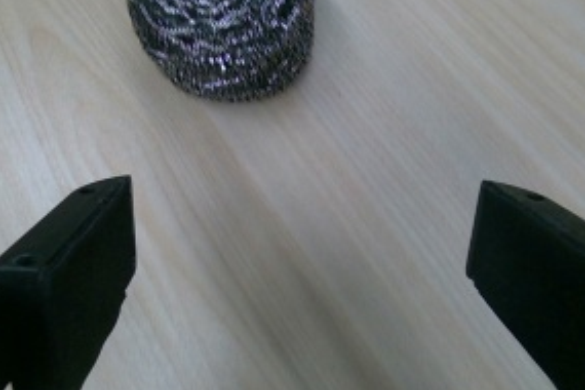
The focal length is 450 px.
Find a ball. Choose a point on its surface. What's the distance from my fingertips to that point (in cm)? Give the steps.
Where the fingertips would meet: at (293, 194), depth ≈ 11.2 cm
Ball: at (222, 5), depth ≈ 12.8 cm
Ahead = object depth − fingertip depth = 12.8 − 11.2 = 1.6 cm
Right of the fingertips ≈ -1.9 cm
Down from the fingertips ≈ -5.3 cm
Total distance = √(ahead² + right² + down²) = √(1.6² + (-1.9)² + (-5.3)²) = 5.9 cm
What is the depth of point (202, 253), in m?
0.150
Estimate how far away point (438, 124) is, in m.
0.155
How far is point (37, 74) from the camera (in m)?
0.167
